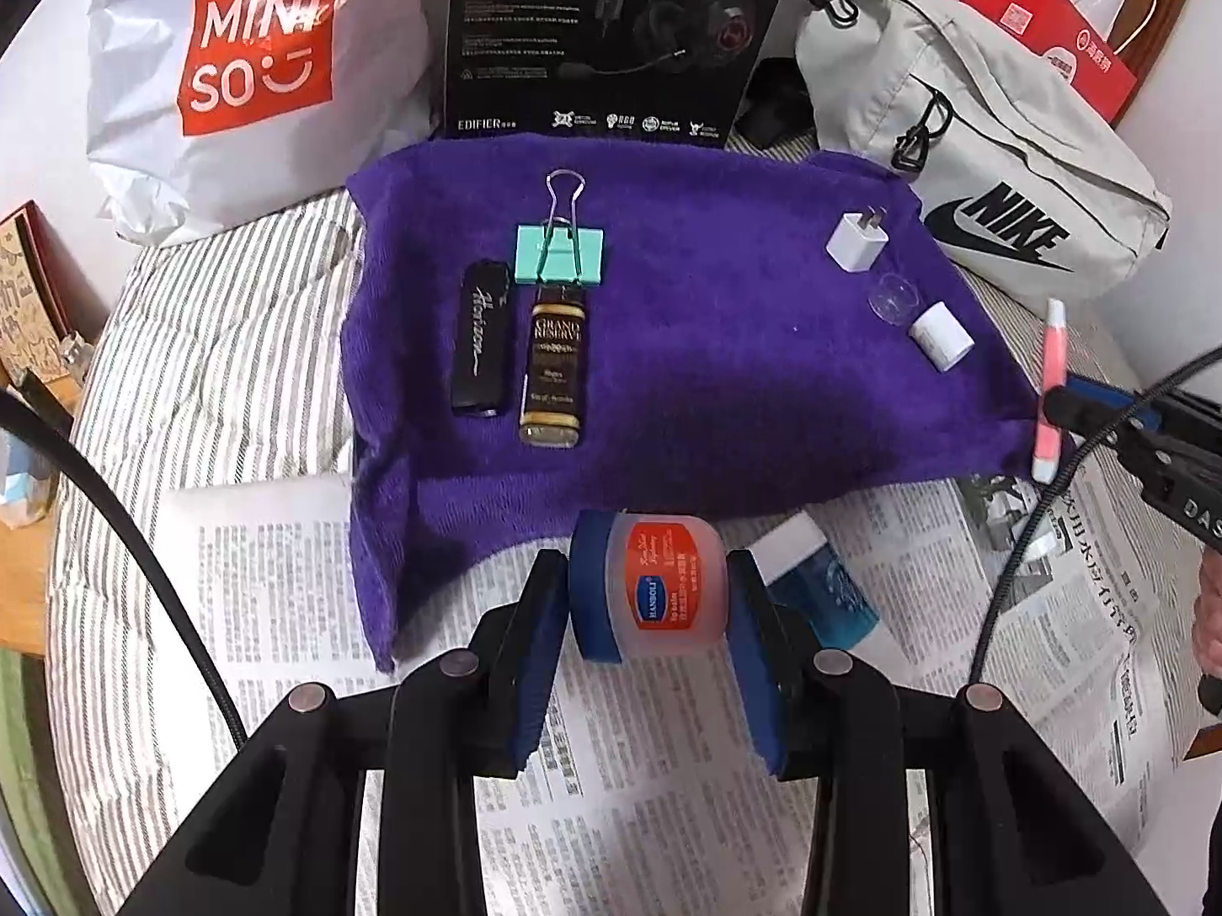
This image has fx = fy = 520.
How wide must the gripper open to fit around the orange label near x=663, y=572?
16 millimetres
How long is the orange label near x=663, y=572, as best you can tell?
A: 83 millimetres B: 24 millimetres C: 44 millimetres D: 13 millimetres
B: 24 millimetres
Guess how far the orange label near x=663, y=572 is from the lens.
A: 172 millimetres B: 108 millimetres
B: 108 millimetres
